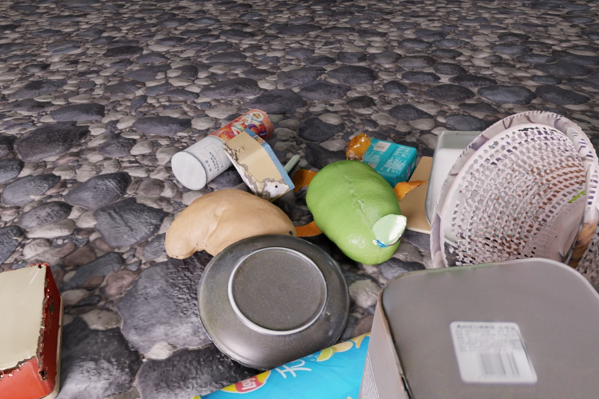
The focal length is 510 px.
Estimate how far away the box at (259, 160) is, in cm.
81.7
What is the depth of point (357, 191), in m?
0.708
